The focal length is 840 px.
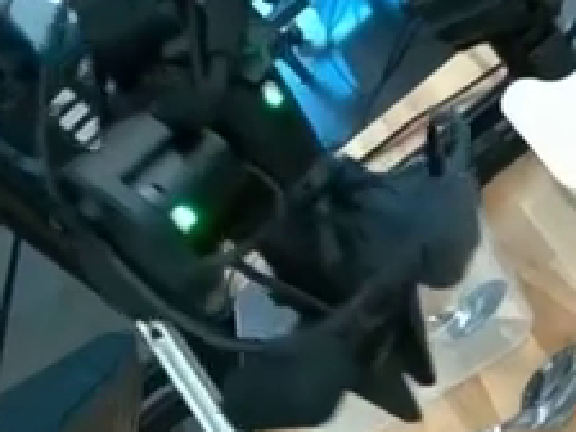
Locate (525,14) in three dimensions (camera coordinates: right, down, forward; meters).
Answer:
(0.166, -0.141, 0.585)

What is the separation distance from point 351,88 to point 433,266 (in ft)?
7.29

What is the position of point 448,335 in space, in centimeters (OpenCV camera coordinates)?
(10.4, 7.7, 53.9)

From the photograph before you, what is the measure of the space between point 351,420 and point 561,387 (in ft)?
0.51

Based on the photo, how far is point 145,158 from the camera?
33.8cm

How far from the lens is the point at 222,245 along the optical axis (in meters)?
0.34

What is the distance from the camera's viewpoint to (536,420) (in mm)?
494

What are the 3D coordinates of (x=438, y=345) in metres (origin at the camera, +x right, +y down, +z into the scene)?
(0.098, 0.084, 0.541)

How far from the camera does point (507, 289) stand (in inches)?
21.72

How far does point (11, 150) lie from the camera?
60.0 cm

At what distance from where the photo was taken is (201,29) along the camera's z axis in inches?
13.72

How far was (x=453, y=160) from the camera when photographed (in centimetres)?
41.3

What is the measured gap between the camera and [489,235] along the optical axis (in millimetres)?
627

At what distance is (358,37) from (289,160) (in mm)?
2434

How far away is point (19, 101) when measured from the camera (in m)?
1.78

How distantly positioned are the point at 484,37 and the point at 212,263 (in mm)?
352
